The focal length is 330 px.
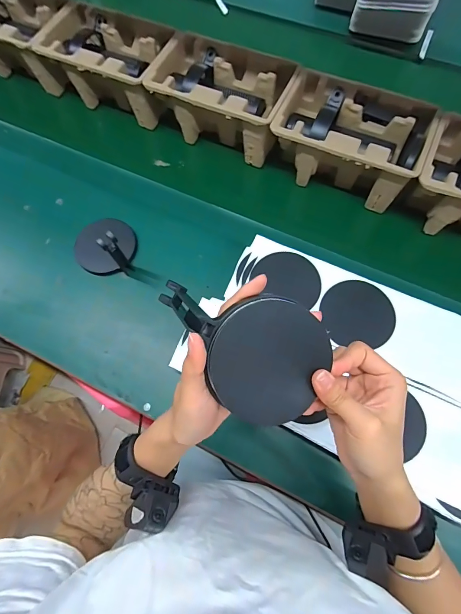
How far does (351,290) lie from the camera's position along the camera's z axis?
1.429ft

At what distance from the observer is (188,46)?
0.591 meters

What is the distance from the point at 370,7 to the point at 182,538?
3.195ft

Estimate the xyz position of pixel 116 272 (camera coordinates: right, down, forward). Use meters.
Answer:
(-0.184, -0.056, 0.532)

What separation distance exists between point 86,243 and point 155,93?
11.04 inches

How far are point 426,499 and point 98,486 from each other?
15.95 inches

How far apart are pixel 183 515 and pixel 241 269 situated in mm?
299

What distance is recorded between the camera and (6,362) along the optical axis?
115.5 cm

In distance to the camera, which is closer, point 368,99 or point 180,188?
point 368,99

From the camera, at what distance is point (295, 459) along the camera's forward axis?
0.475 metres

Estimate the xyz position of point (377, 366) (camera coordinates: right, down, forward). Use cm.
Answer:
(12.0, 4.8, 27.0)

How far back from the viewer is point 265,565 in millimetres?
269

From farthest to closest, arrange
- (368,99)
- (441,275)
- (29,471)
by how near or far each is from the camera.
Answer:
(29,471)
(441,275)
(368,99)

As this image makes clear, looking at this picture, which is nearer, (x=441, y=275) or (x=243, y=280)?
(x=243, y=280)

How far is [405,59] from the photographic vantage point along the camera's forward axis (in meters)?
0.718

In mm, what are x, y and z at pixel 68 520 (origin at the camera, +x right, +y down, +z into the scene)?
(-175, 230, 357)

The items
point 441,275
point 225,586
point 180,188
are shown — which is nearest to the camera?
point 225,586

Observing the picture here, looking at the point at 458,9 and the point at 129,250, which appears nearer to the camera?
the point at 129,250

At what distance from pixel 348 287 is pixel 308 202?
0.299 metres

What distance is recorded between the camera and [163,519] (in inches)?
11.05

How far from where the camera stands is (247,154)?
1.929ft

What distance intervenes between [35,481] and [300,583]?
80.7cm

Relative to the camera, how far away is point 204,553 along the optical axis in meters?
0.272
